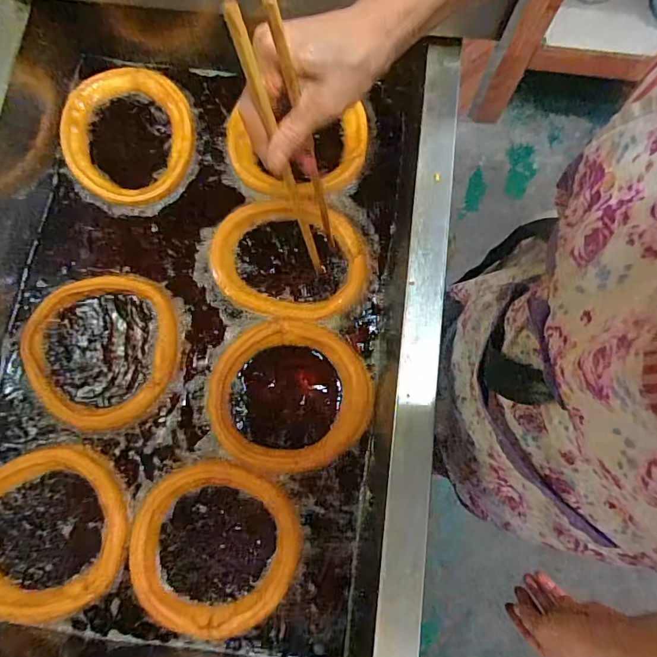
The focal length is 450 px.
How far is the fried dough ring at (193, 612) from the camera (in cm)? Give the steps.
Opposite edges: (214, 460), (214, 641)
Actual size ~ 20.7 cm
Size in the image = 641 - 460 = 181 px
Distance = focal length * actual size / size in the image = 450 * 20.7 / 181 = 51.5 cm
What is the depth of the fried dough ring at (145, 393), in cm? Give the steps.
Opposite edges: (19, 353), (179, 353)
Actual size ~ 20.1 cm
Size in the image = 179 - 19 = 160 px
Distance = focal length * actual size / size in the image = 450 * 20.1 / 160 = 56.5 cm
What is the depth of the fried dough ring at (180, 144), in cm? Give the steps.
Opposite edges: (127, 67), (127, 207)
Actual size ~ 19.4 cm
Size in the image = 207 - 67 = 140 px
Distance = focal length * actual size / size in the image = 450 * 19.4 / 140 = 62.4 cm
